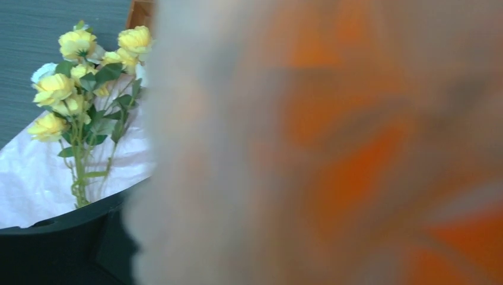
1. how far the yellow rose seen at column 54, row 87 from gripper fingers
around 0.407m
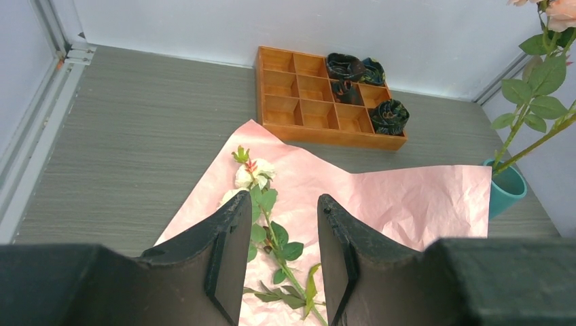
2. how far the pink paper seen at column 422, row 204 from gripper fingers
around 0.394m
